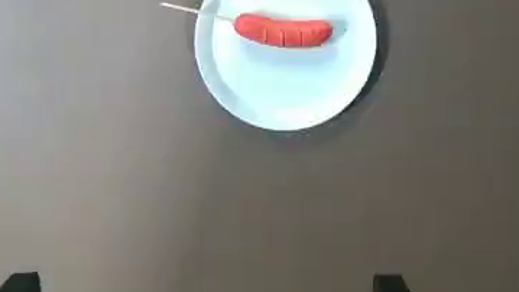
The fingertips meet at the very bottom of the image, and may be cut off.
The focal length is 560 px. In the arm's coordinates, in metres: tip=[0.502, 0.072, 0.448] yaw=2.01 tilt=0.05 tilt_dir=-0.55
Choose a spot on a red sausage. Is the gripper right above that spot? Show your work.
Red sausage: at (284, 33)
Where the gripper would land: (254, 74)
Offset right in the image ≈ 0.030 m
Offset up in the image ≈ 0.045 m
Image right, in the arm's axes = (cos(yaw), sin(yaw)) = (cos(2.01), sin(2.01)) = (-0.425, 0.905)
Image up, in the arm's axes = (-sin(yaw), cos(yaw)) = (-0.905, -0.425)
Move = offset right · image right + offset up · image up = 0.030 · (-0.425, 0.905) + 0.045 · (-0.905, -0.425) = (-0.053, 0.008) m
Target = tip + move = (0.502, 0.072) + (-0.053, 0.008) = (0.449, 0.080) m
Length of the move = √((-0.053)² + 0.008²) = 0.054 m
Lined up (within 0.02 m)? 0.054 ≥ 0.02, so no
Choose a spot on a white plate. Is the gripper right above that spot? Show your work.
White plate: at (284, 97)
Where the gripper would land: (254, 74)
Offset right in the image ≈ 0.031 m
Offset up in the image ≈ -0.025 m
Image right, in the arm's axes = (cos(yaw), sin(yaw)) = (cos(2.01), sin(2.01)) = (-0.425, 0.905)
Image up, in the arm's axes = (-sin(yaw), cos(yaw)) = (-0.905, -0.425)
Move = offset right · image right + offset up · image up = 0.031 · (-0.425, 0.905) + (-0.025) · (-0.905, -0.425) = (0.009, 0.039) m
Target = tip + move = (0.502, 0.072) + (0.009, 0.039) = (0.511, 0.111) m
Length of the move = √(0.009² + 0.039²) = 0.040 m
Lined up (within 0.02 m)? 0.040 ≥ 0.02, so no
